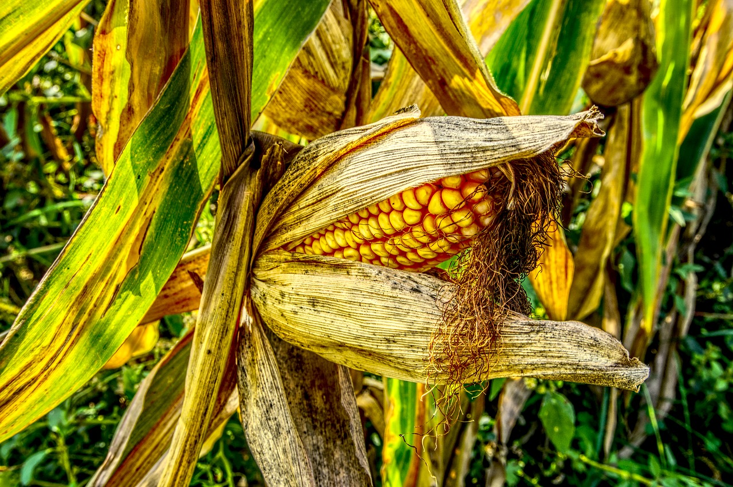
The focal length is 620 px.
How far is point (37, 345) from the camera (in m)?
0.372
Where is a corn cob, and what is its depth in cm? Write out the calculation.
Position in the image: (413, 224)
Edge pixels: (296, 251), (497, 196)
Span in pixels = sqrt((497 - 296)^2 + (251 - 196)^2) = 208 px
Real span ≈ 11.7 cm
Distance = focal length * real span / span in pixels = 620 * 11.7 / 208 = 34.9 cm
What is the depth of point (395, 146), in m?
0.330
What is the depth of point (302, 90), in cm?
50.1
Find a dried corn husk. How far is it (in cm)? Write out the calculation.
Position in the image: (409, 324)
Edge pixels: (251, 289), (646, 374)
Span in pixels = sqrt((646 - 251)^2 + (374 - 289)^2) = 404 px
Real span ≈ 22.9 cm
Distance = focal length * real span / span in pixels = 620 * 22.9 / 404 = 35.1 cm
